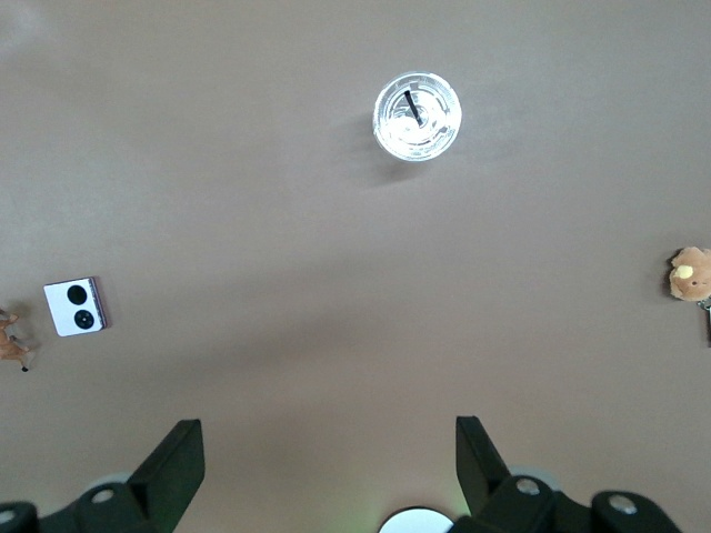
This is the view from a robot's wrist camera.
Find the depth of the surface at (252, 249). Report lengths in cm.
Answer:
around 65.3 centimetres
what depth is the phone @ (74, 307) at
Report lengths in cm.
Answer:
around 66.3 centimetres
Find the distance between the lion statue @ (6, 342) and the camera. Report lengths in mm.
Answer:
around 674 millimetres
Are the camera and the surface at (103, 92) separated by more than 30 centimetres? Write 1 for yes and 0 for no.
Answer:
1
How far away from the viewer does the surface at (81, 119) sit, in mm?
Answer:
around 627 millimetres
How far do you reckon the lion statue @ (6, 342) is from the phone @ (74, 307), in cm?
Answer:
around 13.1 centimetres
